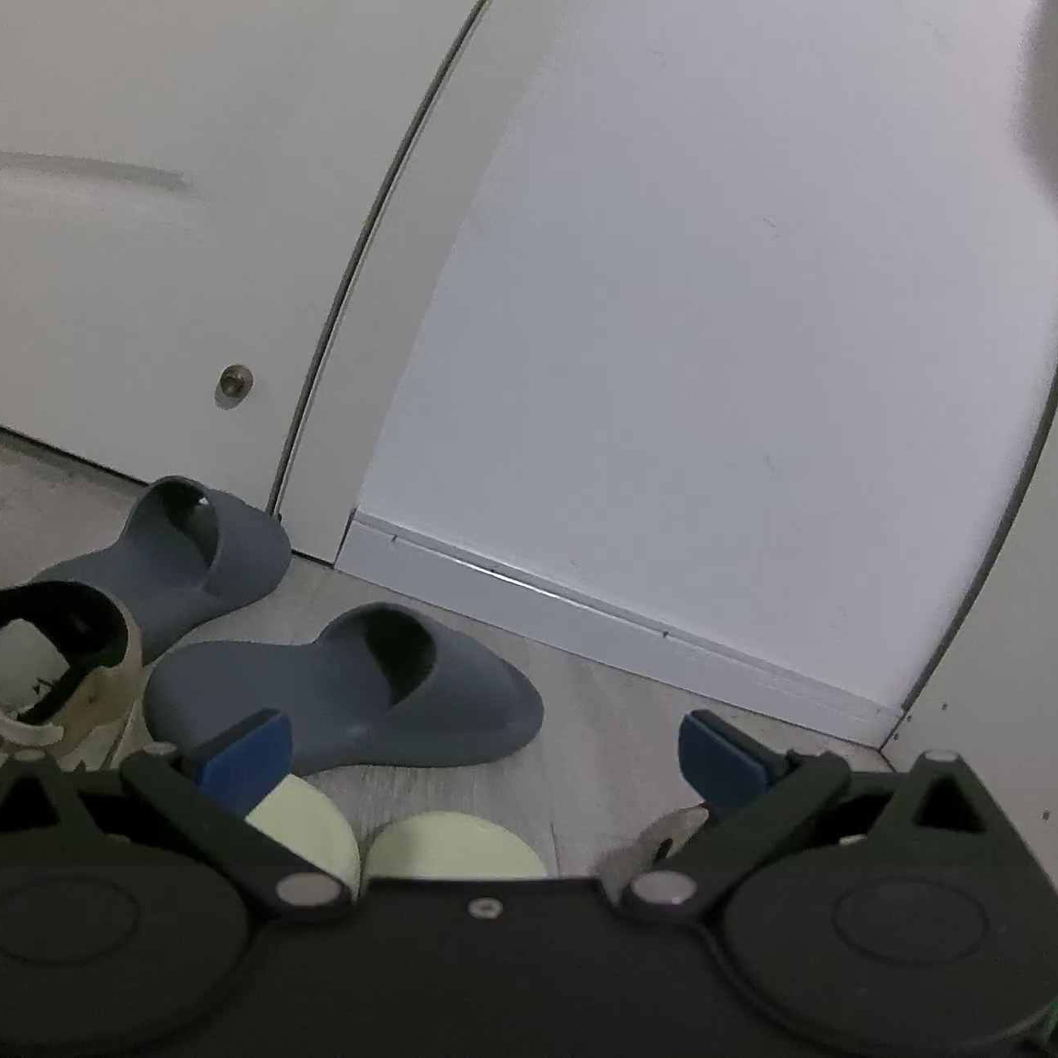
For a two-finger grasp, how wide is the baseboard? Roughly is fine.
55 mm

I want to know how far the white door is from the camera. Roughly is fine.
421 mm

